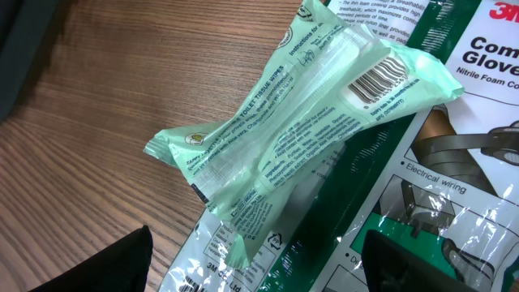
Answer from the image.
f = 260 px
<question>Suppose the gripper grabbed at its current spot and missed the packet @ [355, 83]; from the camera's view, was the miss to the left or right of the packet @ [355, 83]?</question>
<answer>left</answer>
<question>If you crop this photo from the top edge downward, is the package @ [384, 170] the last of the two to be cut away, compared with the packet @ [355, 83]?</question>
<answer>yes</answer>
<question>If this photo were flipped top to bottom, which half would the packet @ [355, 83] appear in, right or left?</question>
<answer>right</answer>
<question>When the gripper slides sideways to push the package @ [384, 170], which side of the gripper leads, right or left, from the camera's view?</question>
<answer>right</answer>
